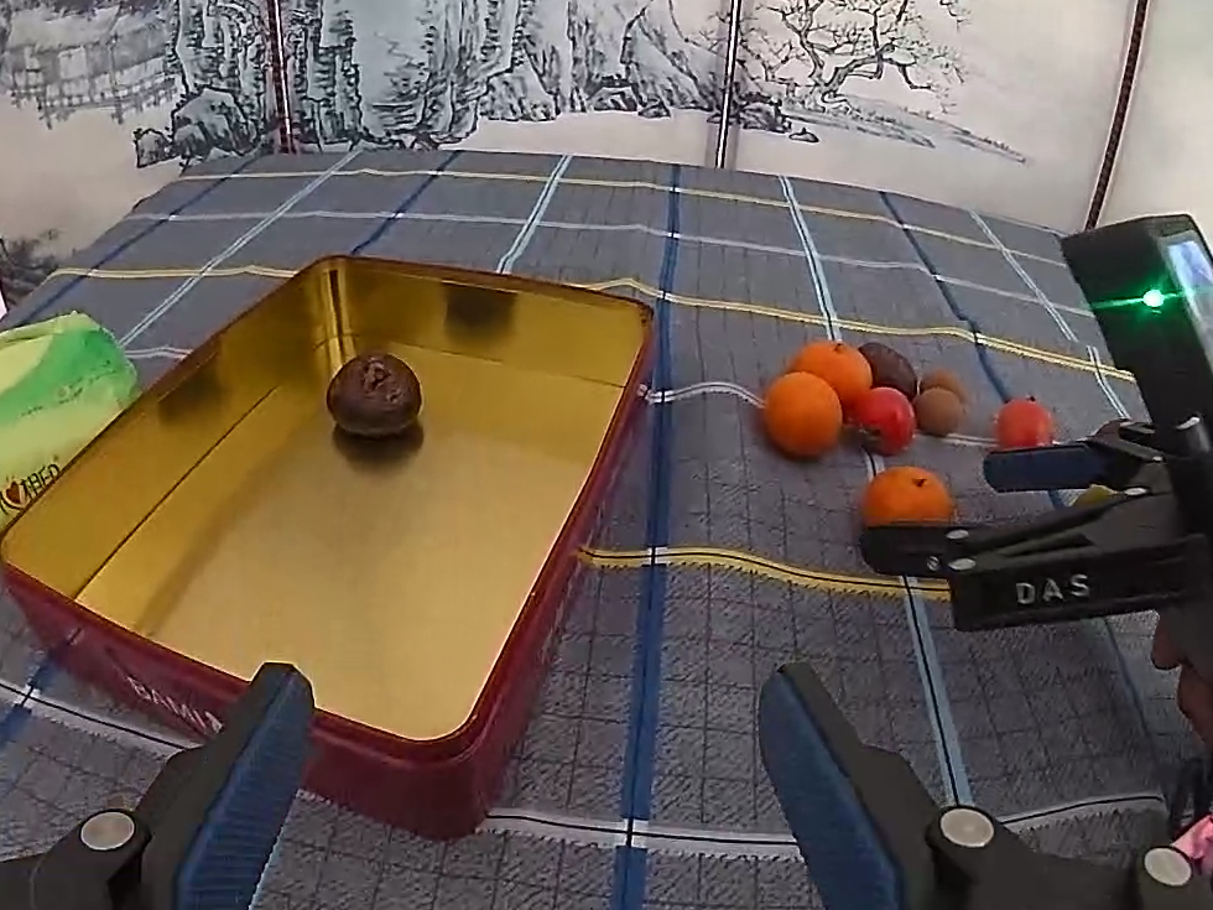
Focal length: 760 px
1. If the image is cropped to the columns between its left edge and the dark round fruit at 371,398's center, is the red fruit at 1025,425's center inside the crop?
No.
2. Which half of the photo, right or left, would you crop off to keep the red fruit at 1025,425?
Left.
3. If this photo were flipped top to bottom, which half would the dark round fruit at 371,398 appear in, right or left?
Left.
